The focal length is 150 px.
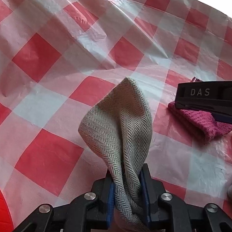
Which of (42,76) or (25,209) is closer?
(25,209)

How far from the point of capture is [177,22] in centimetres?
30.0

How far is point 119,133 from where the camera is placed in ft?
0.379

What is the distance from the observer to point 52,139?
0.149 meters

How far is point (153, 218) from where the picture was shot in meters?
0.062

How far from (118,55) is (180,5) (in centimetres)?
24.3

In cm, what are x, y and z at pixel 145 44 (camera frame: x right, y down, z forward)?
(5.7, -14.5, 27.6)

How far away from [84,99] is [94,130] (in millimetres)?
82

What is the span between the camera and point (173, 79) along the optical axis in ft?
0.847

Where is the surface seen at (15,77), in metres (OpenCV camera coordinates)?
(-0.141, -0.055, 0.173)

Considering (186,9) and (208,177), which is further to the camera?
(186,9)

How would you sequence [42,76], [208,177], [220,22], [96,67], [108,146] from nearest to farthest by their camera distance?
[108,146] → [208,177] → [42,76] → [96,67] → [220,22]

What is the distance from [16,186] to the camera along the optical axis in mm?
110

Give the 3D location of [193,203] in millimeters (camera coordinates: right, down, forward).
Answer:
(78, 88, 119)

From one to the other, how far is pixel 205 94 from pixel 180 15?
327mm

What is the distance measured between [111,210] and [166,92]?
7.77 inches

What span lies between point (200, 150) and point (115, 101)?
12.4cm

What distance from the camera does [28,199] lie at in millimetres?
105

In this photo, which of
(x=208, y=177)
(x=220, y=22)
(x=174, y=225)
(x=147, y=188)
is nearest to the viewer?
(x=174, y=225)

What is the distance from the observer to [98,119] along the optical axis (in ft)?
0.413

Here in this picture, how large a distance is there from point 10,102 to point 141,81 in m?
0.197

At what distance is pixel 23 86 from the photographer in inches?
7.23
